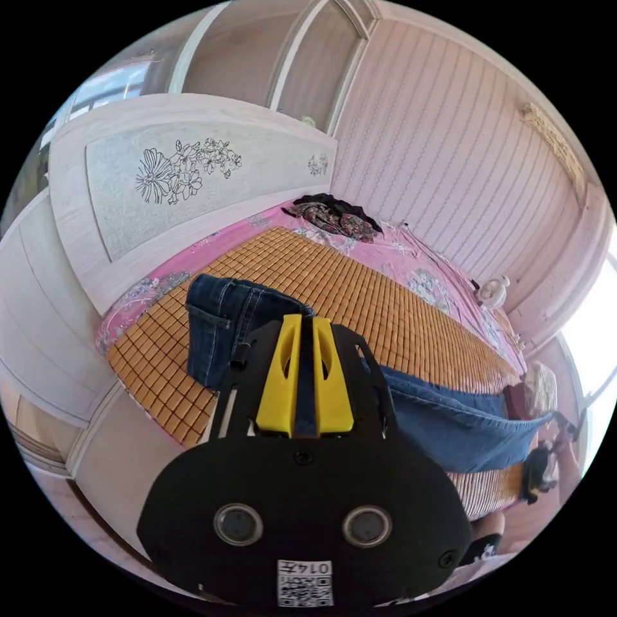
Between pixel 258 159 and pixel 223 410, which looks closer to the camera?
pixel 223 410

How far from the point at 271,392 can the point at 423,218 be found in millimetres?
2260

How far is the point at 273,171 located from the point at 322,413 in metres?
1.163

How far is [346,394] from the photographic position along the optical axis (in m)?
0.071

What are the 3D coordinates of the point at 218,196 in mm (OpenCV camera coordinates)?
(-385, -493, 608)

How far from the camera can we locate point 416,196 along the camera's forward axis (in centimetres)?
148.1

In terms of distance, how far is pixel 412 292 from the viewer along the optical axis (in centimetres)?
86.9

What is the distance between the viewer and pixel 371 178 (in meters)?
1.551

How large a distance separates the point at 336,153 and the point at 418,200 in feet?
3.269

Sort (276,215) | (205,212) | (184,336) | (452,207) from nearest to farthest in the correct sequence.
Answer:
1. (184,336)
2. (205,212)
3. (276,215)
4. (452,207)

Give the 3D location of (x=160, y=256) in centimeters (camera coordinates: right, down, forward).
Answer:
(-53.1, -20.5, 49.2)

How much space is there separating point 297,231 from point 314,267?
321 mm

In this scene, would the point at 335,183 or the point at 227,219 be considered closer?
the point at 227,219

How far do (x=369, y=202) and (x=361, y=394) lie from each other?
220.3 cm

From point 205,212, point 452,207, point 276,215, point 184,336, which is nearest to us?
point 184,336

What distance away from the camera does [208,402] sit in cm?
32.8

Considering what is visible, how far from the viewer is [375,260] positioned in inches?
37.88

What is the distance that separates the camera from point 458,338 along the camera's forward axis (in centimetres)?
74.2

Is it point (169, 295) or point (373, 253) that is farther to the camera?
point (373, 253)

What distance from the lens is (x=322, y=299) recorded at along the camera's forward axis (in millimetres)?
626

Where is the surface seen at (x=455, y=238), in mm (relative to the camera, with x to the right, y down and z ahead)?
(1653, -854, 1557)

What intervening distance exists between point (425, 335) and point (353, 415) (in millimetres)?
770

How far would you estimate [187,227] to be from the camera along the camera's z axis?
548 mm
